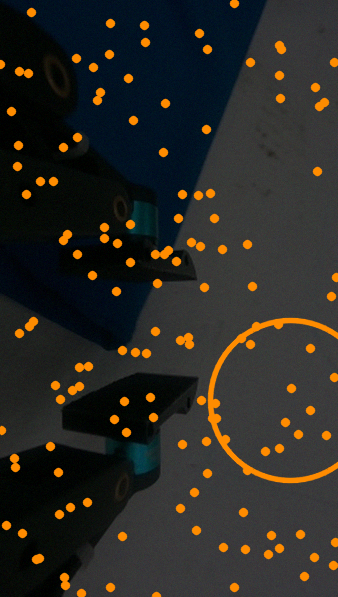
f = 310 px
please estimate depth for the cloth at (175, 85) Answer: Around 16.7 cm
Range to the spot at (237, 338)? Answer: Around 15.6 cm
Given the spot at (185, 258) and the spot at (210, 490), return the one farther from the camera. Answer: The spot at (210, 490)
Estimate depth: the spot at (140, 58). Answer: Around 16.0 cm
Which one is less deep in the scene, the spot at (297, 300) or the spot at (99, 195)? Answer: The spot at (99, 195)
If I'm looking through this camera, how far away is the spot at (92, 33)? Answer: Around 14.9 cm
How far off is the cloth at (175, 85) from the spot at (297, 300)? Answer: Around 14.1 cm
